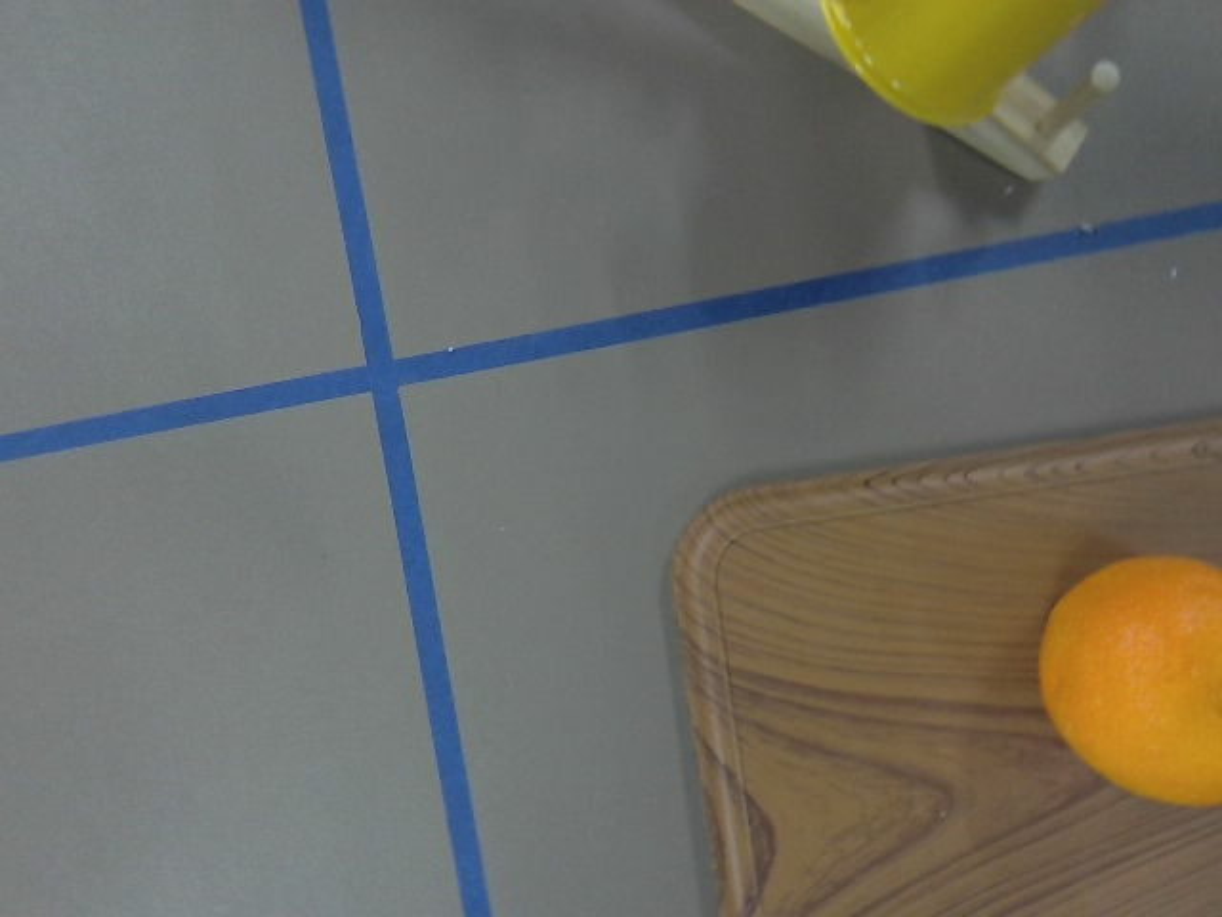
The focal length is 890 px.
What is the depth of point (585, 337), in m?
0.332
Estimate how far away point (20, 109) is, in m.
0.337
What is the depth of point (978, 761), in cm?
31.2
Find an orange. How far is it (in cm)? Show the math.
Location: (1131, 650)
Opposite edges: (1130, 558), (1130, 789)
Apparent span = 789 - 558 = 231 px
Physical span ≈ 7.1 cm
Distance = focal length · physical span / apparent span = 890 · 7.1 / 231 = 27.4 cm
